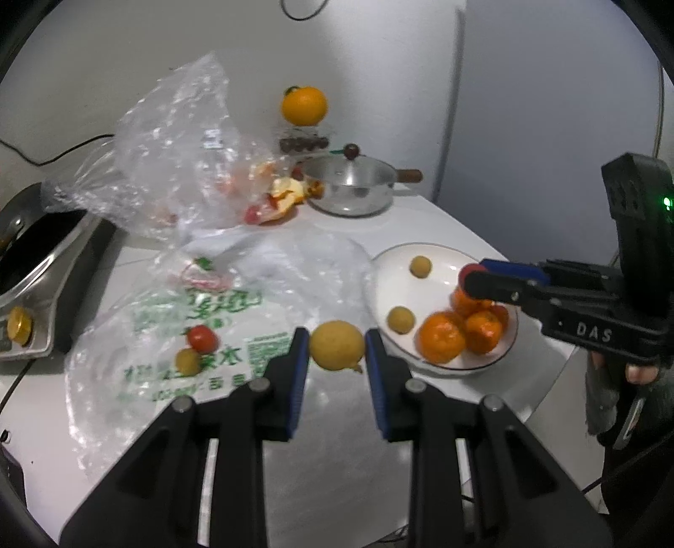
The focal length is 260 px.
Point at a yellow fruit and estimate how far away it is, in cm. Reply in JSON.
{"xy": [337, 344], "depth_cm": 11.1}
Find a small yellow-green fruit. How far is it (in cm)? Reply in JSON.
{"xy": [188, 361], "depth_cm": 18.8}
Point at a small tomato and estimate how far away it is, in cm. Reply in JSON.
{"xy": [202, 338], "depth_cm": 20.8}
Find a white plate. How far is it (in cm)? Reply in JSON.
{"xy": [392, 264], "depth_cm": 30.3}
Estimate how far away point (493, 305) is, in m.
0.239
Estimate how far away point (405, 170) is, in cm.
45.1
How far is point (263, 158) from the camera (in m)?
0.432
